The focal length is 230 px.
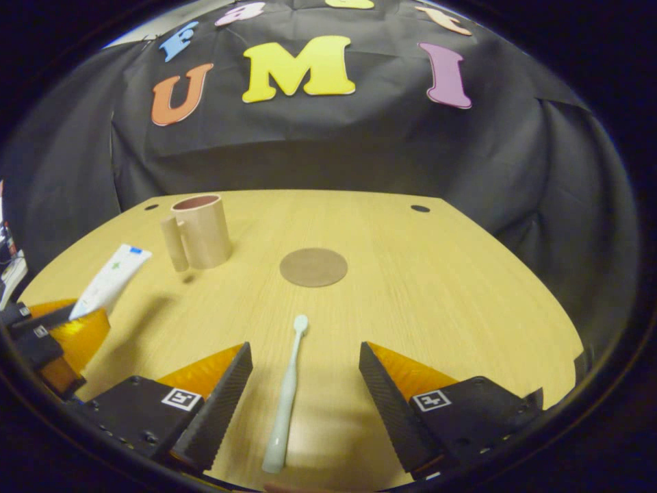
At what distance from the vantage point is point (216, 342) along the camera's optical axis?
18.4 cm

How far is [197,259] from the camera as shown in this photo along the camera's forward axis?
28.7cm

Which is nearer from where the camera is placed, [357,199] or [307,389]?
[307,389]

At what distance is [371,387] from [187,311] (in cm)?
22.8

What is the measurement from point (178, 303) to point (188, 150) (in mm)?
709

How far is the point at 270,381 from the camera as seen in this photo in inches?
6.01

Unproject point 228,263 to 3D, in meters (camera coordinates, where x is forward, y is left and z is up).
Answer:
(0.312, 0.153, -0.030)

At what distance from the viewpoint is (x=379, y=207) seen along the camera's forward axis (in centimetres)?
55.3

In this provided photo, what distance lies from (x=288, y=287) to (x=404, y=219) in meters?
0.34

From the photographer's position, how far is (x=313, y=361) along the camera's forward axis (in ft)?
0.58

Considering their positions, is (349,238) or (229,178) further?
(229,178)

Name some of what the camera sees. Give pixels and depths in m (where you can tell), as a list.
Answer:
- desktop [451,287]: 0.273 m
- coaster [313,266]: 0.313 m
- toothbrush [287,393]: 0.137 m
- tube [111,279]

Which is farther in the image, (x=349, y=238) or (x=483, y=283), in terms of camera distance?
(x=349, y=238)

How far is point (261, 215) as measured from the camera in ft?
1.61

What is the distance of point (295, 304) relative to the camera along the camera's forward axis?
24.5 centimetres

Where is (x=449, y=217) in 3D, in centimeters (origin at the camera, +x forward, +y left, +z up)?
(52.4, -32.9, 9.0)

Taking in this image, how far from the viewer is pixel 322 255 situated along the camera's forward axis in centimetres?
33.9

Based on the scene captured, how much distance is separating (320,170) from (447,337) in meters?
0.61
